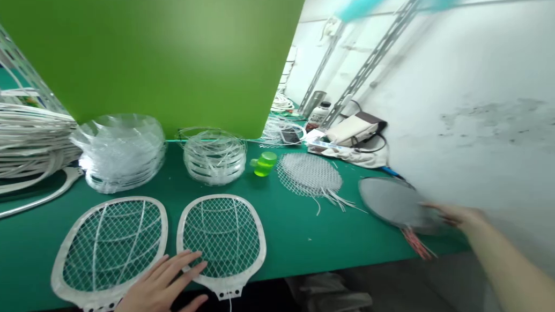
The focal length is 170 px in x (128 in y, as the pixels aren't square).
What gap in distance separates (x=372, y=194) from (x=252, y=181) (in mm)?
368

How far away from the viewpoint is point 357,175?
659 mm

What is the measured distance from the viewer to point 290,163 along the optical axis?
60.5 centimetres

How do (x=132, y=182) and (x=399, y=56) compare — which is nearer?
(x=132, y=182)

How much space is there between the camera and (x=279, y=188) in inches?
19.65

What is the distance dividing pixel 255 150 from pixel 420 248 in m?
0.54

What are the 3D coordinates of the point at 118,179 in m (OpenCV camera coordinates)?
(-0.389, 0.075, 0.332)

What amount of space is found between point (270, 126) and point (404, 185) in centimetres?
54.0

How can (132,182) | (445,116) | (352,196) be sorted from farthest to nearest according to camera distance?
(445,116)
(352,196)
(132,182)

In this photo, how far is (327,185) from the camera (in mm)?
564

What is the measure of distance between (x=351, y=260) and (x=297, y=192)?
211 mm

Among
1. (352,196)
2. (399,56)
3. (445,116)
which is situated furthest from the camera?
(399,56)

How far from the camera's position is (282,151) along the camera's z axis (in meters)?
0.67

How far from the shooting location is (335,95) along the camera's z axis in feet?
3.25

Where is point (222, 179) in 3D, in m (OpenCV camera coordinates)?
(-0.146, 0.084, 0.421)

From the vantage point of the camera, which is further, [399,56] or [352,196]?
[399,56]

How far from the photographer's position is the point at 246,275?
0.29m

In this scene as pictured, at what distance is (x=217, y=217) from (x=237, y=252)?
9.8cm

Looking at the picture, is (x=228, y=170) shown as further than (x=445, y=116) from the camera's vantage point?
No

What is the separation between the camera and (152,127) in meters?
0.38

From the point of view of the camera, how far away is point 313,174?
0.59m

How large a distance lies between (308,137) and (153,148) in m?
0.62

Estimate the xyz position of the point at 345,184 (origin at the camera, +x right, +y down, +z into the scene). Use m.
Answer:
(0.205, 0.119, 0.595)
